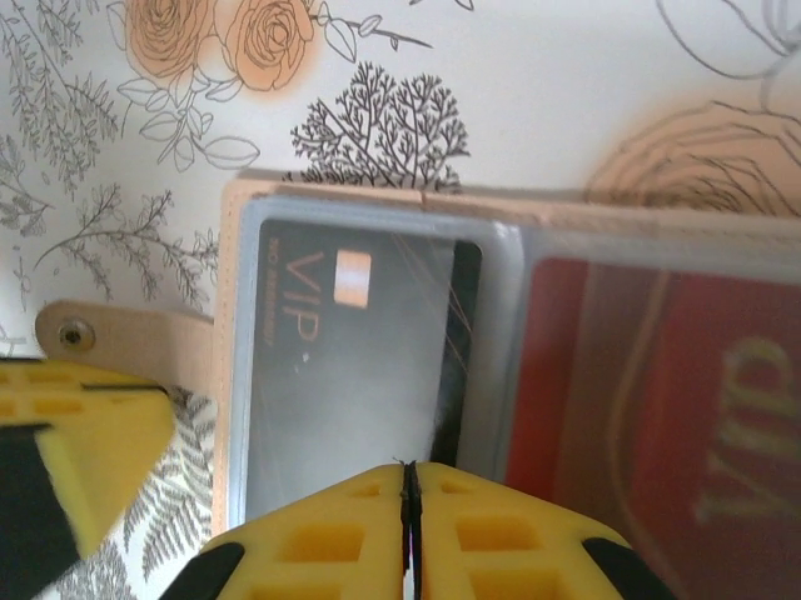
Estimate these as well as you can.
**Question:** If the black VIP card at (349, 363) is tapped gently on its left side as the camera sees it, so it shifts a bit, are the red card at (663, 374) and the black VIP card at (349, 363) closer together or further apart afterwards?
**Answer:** closer together

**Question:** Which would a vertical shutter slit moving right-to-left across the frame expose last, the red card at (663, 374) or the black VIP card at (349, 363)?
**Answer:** the black VIP card

